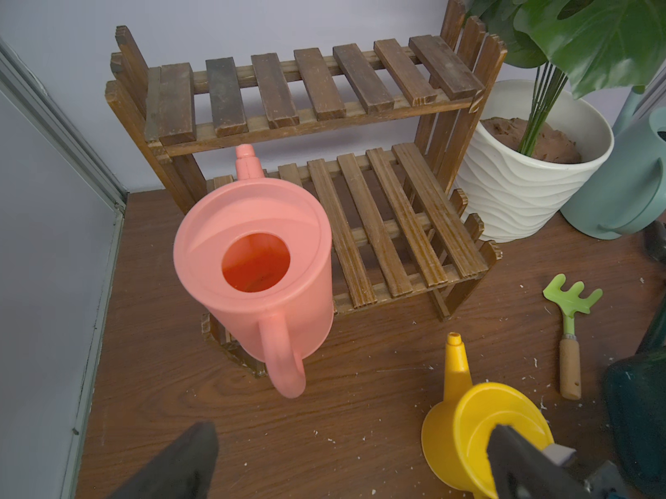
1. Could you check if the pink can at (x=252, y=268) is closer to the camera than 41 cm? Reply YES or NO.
YES
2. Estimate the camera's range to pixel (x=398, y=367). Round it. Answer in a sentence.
The distance between the camera and pixel (x=398, y=367) comes out to 40 cm.
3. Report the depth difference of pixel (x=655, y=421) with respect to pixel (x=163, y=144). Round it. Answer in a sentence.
The difference in camera distance, pixel (x=655, y=421) minus pixel (x=163, y=144), is 7 cm.
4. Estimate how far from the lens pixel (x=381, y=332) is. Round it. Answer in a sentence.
The depth of pixel (x=381, y=332) is 44 cm.
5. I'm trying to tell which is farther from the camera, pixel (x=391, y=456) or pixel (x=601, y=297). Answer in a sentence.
Of pixel (x=391, y=456) and pixel (x=601, y=297), the more remote from the camera is pixel (x=601, y=297).
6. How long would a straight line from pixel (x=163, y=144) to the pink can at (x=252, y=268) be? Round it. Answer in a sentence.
The Euclidean distance from pixel (x=163, y=144) to the pink can at (x=252, y=268) measures 12 cm.
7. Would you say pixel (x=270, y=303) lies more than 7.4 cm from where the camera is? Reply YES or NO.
YES
